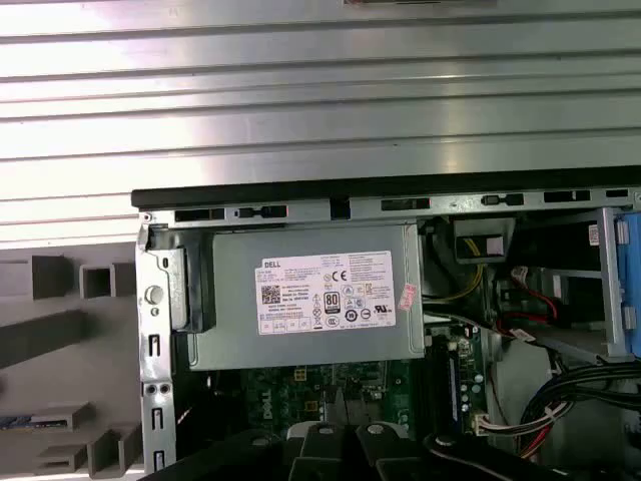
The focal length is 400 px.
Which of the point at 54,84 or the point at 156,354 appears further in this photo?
the point at 54,84

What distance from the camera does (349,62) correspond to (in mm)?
390

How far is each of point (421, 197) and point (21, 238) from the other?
38.0 centimetres

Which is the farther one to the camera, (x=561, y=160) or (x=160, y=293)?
(x=561, y=160)

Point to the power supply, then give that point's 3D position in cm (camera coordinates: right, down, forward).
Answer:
(309,302), at (-0.6, 3.2, 22.3)

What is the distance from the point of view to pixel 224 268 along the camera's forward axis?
22.2 cm

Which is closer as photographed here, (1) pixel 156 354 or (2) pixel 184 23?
(1) pixel 156 354

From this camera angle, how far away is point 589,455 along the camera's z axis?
15.00 inches

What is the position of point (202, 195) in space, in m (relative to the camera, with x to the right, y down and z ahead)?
(-0.063, -0.026, 0.212)

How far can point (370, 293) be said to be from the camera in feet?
0.736

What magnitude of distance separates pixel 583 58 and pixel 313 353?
40.6 cm

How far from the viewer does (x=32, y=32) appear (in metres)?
0.383

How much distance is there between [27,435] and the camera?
1.195 ft

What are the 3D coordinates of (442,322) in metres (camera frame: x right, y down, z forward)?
(0.113, 0.071, 0.368)

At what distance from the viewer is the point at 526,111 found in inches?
15.45

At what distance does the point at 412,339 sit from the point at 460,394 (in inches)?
5.70

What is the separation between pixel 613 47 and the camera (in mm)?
397

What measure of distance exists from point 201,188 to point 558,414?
311 millimetres
